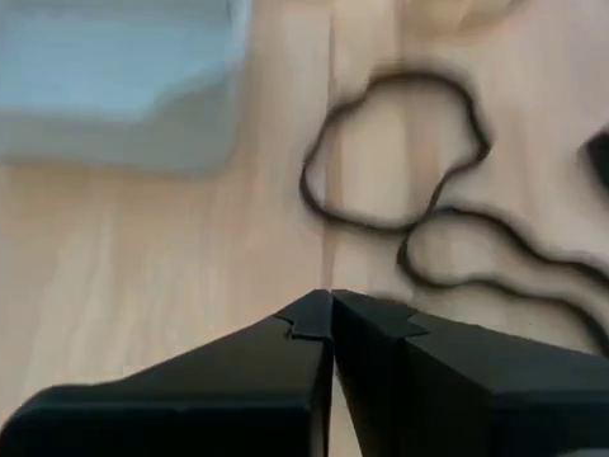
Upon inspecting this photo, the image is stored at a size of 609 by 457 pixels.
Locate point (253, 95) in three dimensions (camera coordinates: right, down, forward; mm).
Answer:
(-32, -81, 250)

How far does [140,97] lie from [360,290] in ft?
0.56

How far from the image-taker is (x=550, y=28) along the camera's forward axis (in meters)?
0.29

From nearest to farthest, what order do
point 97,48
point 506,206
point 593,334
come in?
point 593,334 < point 506,206 < point 97,48

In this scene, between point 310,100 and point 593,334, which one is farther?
point 310,100

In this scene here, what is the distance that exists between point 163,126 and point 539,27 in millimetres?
266

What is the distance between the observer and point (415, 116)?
25.2 cm

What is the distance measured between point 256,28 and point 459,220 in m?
0.18

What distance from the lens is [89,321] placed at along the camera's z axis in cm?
19.3

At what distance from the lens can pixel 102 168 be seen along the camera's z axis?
0.23 metres

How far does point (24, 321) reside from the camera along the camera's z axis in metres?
0.19

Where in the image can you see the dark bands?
[393, 152]

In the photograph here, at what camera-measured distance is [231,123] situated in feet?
0.73

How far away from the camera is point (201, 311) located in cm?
19.8

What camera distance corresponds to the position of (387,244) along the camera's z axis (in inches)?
8.61

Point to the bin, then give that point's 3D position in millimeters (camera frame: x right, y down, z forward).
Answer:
(57,76), at (-151, -93, 245)

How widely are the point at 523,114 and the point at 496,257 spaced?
9.9cm

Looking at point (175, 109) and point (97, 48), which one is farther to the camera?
point (97, 48)

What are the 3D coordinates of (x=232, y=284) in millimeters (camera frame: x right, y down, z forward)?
(-36, 28, 204)
